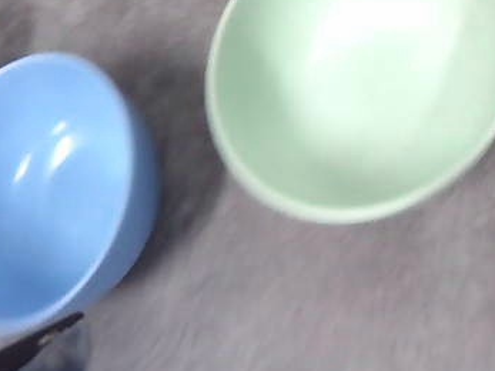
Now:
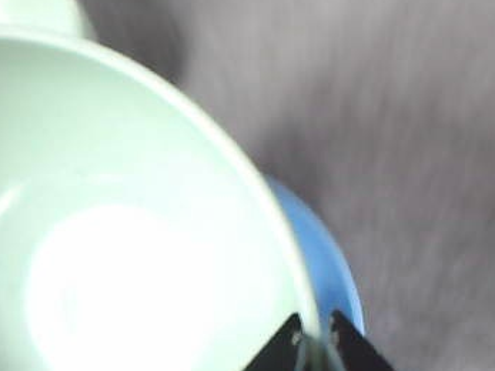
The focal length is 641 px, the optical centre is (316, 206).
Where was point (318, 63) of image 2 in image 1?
out of view
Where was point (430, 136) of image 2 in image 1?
[199, 11]
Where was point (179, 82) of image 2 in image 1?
[29, 40]
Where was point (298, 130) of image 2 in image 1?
[114, 41]
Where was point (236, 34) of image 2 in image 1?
out of view
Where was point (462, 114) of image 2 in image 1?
out of view
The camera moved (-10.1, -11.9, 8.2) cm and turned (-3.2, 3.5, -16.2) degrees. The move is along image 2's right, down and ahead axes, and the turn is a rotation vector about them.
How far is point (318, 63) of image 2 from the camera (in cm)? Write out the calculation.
In image 1: out of view, so can't triangulate
Depth ≈ 29.5 cm
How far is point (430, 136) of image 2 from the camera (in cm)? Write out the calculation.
In image 1: (199, 11)
Lens distortion: small
Without the rotation = (199, 11) rotated by (3.2, -3.5, 16.2) degrees = (222, -62)
Disparity in x = 222 − 430 = -208 px
Pixels from centre = 222 − 316 = -94 px
Depth = (focal length × move right − pixels from centre × move ahead) ÷ disparity = (641 × (-10.1) − (-94) × 8.2) ÷ (-208) = (-6474.1 − (-770.8)) ÷ (-208) = -5703.3 ÷ (-208) = 27.4 cm
